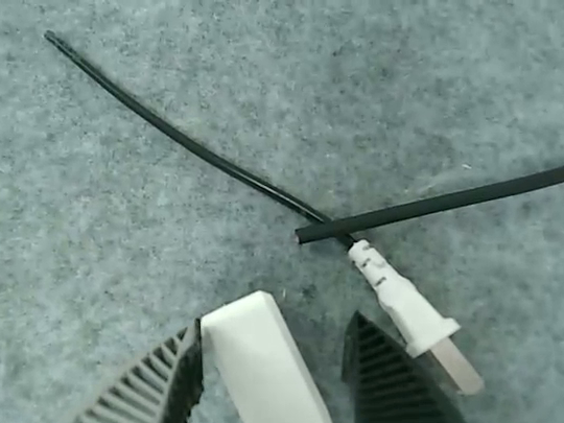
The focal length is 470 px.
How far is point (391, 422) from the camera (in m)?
0.087
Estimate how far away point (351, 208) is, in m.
0.160
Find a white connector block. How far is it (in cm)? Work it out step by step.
Position in the image: (274, 392)
Endpoints: (240, 418), (314, 383)
Size in the image = sqrt((314 - 240)^2 + (418 - 383)^2) = 82 px
True size ≈ 2.1 cm
Distance = focal length * true size / size in the image = 470 * 2.1 / 82 = 12.0 cm
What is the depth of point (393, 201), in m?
0.161
